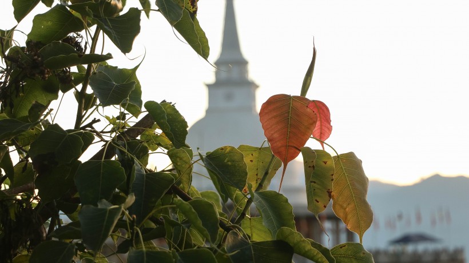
distance between the spot at (79, 136) and the green leaf at (351, 193): 0.4 meters
the pink leaf at (321, 120) z-depth: 1.5 meters
distance camera to the red leaf at (286, 125): 1.4 meters
depth reading for the spot at (3, 106): 1.6 meters
lens-to-green leaf at (351, 193) distance: 1.5 meters
the spot at (79, 136) camera range: 1.4 meters
